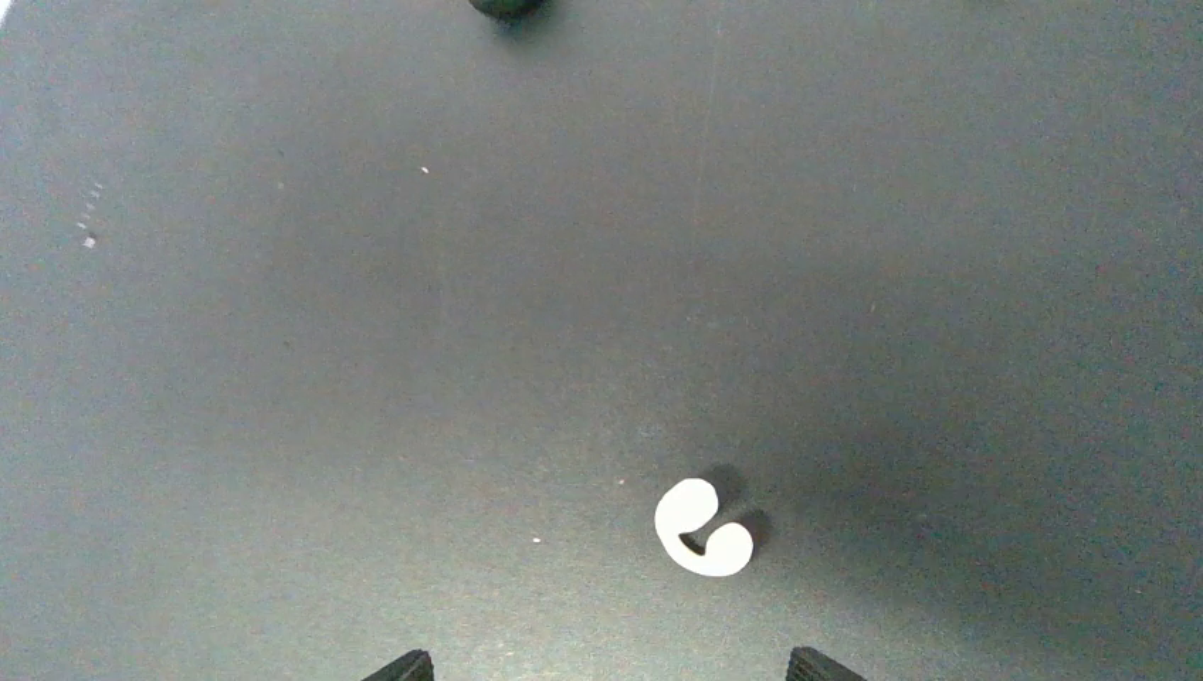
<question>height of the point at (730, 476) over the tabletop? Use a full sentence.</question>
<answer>Measured up from the tabletop, the point at (730, 476) is at 0.0 centimetres.</answer>
